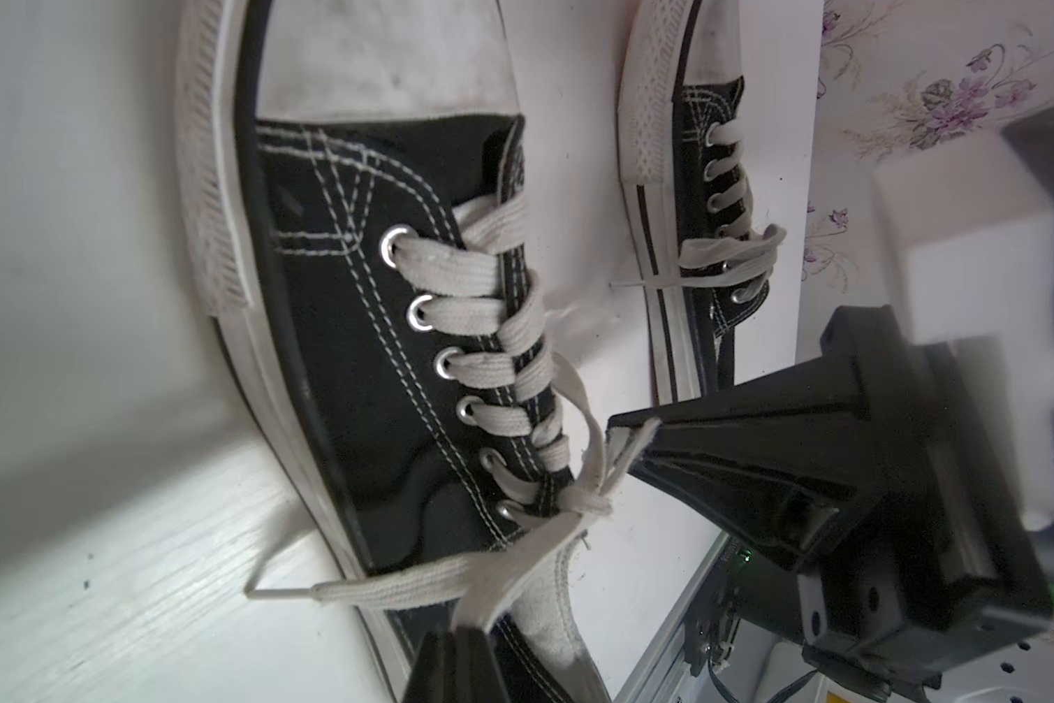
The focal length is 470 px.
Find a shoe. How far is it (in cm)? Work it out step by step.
Pixel: (703, 255)
Edges: (624, 193), (744, 174)
Size in pixels = √((744 − 624)² + (193 − 174)²) = 121 px
True size ≈ 5.8 cm
Distance from the camera = focal length × true size ÷ size in pixels = 470 × 5.8 ÷ 121 = 22.5 cm
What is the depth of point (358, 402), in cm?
11.6
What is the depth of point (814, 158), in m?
0.568
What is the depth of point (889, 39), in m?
0.494
